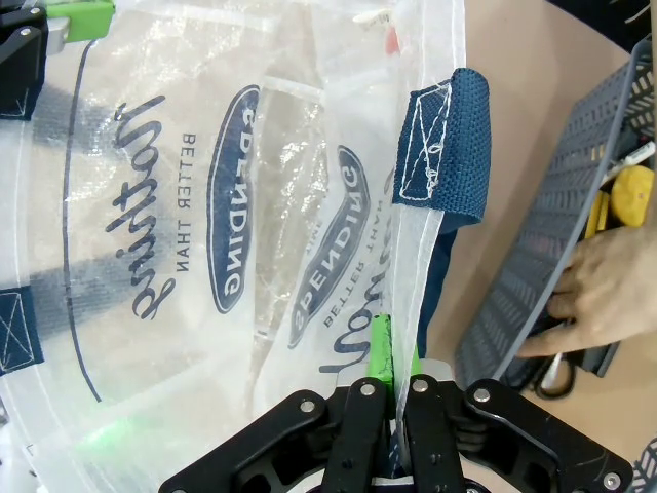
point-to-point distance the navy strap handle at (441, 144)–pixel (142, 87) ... 0.188 meters
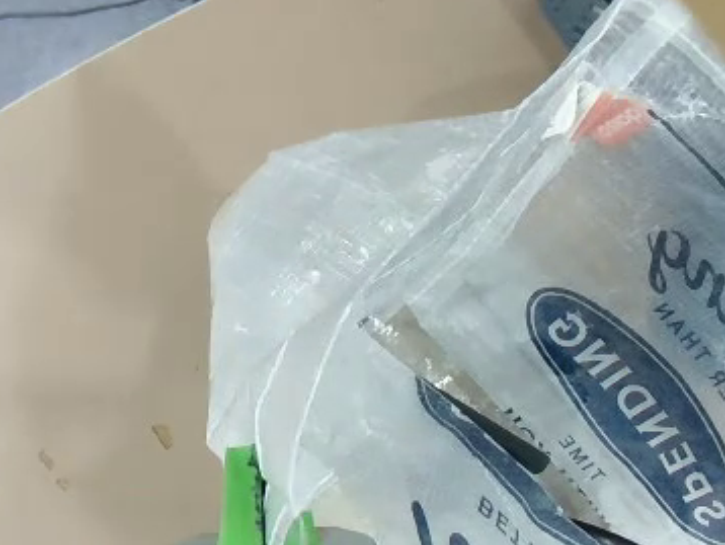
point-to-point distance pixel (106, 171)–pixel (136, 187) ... 0.018 meters
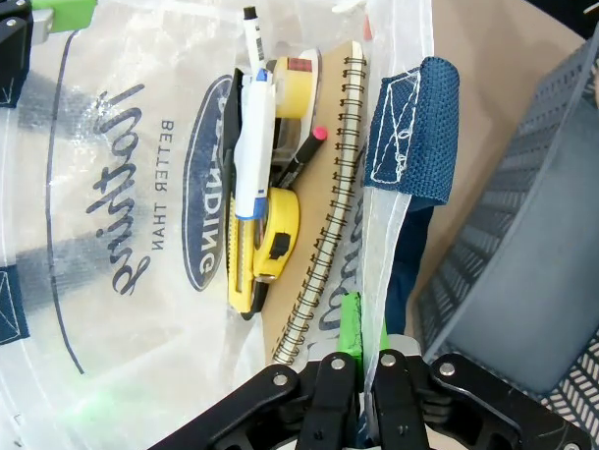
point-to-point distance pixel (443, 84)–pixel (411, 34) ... 0.026 meters
